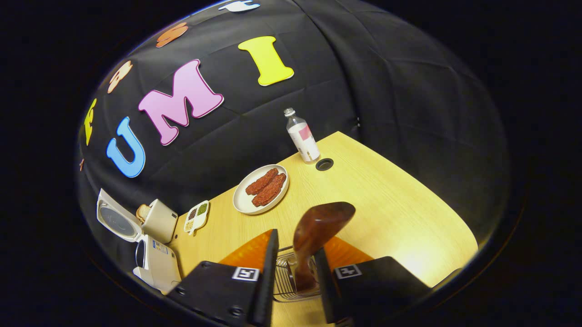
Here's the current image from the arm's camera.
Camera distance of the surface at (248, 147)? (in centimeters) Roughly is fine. 62
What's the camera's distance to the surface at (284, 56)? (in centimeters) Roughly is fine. 48
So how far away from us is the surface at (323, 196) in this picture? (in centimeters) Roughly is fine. 33
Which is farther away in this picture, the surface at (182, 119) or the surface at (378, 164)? surface at (182, 119)
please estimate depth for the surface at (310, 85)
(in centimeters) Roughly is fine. 59
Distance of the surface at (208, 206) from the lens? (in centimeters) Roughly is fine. 50
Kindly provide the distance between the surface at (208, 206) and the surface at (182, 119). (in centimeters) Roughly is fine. 43
